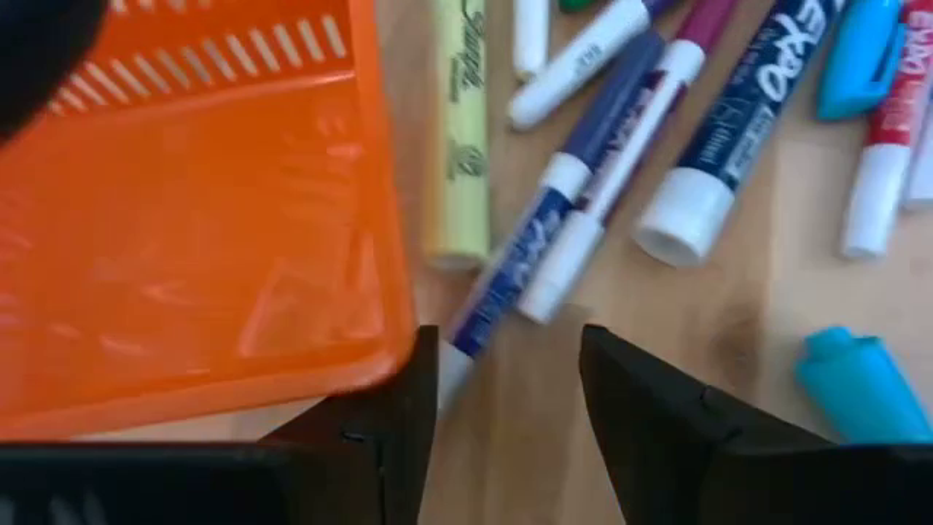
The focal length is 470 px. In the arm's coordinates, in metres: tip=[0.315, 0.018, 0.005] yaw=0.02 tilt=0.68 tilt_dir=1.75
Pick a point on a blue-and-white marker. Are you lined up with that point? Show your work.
Blue-and-white marker: at (509, 277)
Going straight down, the gripper lands at: (516, 358)
Gap right in the picture ~ -0.001 m
Gap up in the picture ~ 0.019 m
Picture right, in the arm's axes = (cos(yaw), sin(yaw)) = (cos(0.02), sin(0.02)) = (1.000, 0.020)
Picture up, in the arm's axes = (-sin(yaw), cos(yaw)) = (-0.020, 1.000)
Move = gap right * picture right + gap up * picture up = -0.001 * (1.000, 0.020) + 0.019 * (-0.020, 1.000) = (-0.001, 0.019) m
Goal = tip + move = (0.315, 0.018) + (-0.001, 0.019) = (0.314, 0.037) m
Length of the move = sqrt((-0.001)**2 + 0.019**2) = 0.019 m
Lined up (within 0.02 m)? 0.019 < 0.02, so yes
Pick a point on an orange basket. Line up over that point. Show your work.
Orange basket: at (191, 219)
Going straight down, the gripper lands at: (516, 358)
Gap right in the picture ~ -0.095 m
Gap up in the picture ~ 0.042 m
Picture right, in the arm's axes = (cos(yaw), sin(yaw)) = (cos(0.02), sin(0.02)) = (1.000, 0.020)
Picture up, in the arm's axes = (-sin(yaw), cos(yaw)) = (-0.020, 1.000)
Move = gap right * picture right + gap up * picture up = -0.095 * (1.000, 0.020) + 0.042 * (-0.020, 1.000) = (-0.096, 0.040) m
Goal = tip + move = (0.315, 0.018) + (-0.096, 0.040) = (0.219, 0.058) m
Length of the move = sqrt((-0.096)**2 + 0.040**2) = 0.104 m
Lined up before moving (within 0.02 m)? 0.104 >= 0.02, so no
